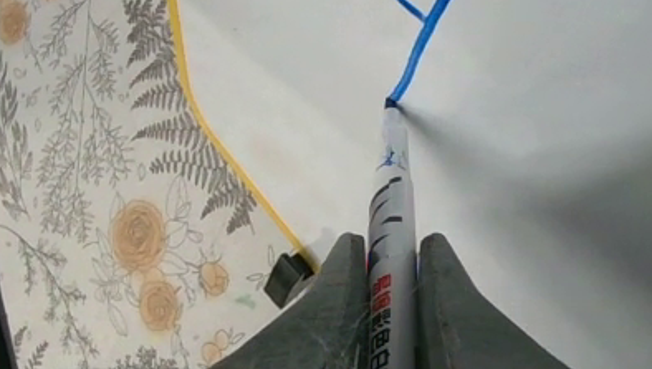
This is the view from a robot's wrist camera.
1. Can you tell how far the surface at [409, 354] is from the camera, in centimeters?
10.5 cm.
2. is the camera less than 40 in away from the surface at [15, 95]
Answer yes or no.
Yes.
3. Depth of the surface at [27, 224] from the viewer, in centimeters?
45.6 cm.
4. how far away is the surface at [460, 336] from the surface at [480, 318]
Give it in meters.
0.007 m.
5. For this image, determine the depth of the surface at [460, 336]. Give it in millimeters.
88 mm.
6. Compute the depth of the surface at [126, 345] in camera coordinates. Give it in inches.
16.2 in.
